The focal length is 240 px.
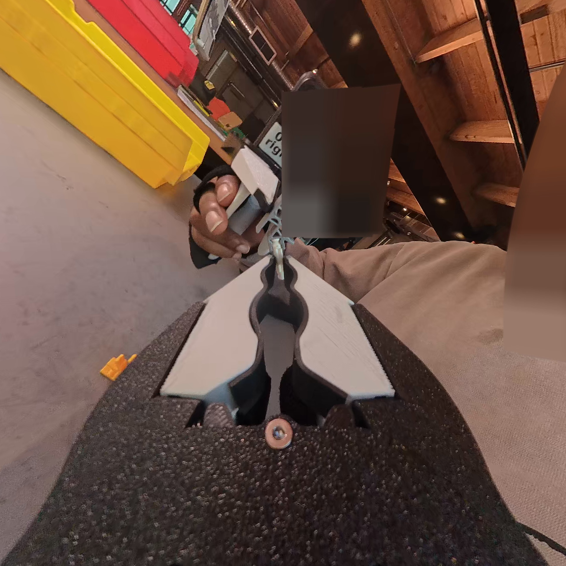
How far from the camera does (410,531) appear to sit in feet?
0.13

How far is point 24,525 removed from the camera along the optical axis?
0.09 m

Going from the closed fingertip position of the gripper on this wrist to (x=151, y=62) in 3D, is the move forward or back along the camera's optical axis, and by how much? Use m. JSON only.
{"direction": "forward", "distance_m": 0.380}

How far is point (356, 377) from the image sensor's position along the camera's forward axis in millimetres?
68

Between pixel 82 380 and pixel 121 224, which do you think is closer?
pixel 82 380

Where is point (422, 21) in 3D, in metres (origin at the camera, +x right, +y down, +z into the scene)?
(1.705, -3.207, 2.907)

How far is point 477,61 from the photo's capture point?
2.76 m

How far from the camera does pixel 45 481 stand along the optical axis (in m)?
0.10

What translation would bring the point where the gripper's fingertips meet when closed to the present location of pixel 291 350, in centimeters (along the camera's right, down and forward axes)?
(1.3, 11.6, 20.4)

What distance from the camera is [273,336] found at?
0.34 metres

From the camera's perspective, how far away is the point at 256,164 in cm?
15.5

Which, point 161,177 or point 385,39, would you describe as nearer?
point 161,177

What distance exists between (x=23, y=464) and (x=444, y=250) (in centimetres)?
45.8

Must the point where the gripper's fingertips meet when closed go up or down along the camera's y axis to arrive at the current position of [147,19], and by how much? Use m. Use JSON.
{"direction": "up", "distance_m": 0.532}

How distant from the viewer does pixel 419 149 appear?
376.1 centimetres

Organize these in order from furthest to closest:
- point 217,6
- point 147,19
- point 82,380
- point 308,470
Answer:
point 217,6 → point 147,19 → point 82,380 → point 308,470

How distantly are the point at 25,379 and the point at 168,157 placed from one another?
0.34 meters

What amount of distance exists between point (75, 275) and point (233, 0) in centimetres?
717.5

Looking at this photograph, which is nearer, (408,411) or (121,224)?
(408,411)

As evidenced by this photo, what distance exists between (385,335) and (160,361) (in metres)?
0.07

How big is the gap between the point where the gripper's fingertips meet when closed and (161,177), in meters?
0.33

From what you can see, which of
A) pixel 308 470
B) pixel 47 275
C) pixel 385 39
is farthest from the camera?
pixel 385 39

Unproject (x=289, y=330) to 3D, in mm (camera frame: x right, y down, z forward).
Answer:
(11, 80, 399)

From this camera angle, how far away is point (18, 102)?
0.27m

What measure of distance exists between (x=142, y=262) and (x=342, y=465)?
25.5cm

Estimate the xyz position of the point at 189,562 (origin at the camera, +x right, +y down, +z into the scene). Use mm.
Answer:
(-15, 43, 37)

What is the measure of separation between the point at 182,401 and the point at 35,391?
0.374 ft
